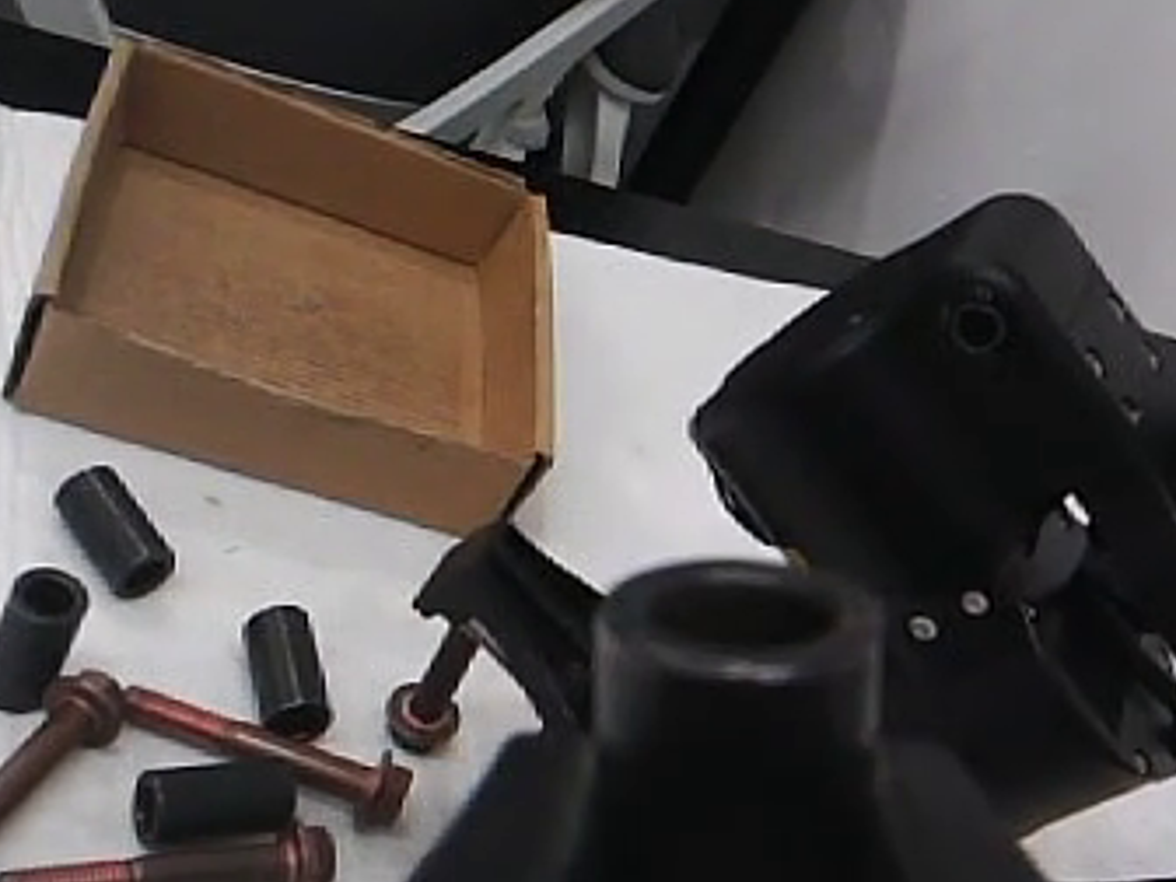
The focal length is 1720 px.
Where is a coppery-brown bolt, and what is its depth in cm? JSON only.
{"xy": [376, 792], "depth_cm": 43.1}
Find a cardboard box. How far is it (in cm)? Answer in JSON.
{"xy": [292, 295], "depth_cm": 58.2}
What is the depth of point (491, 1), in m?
0.902
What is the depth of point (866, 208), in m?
1.575
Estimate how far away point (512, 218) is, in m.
0.633
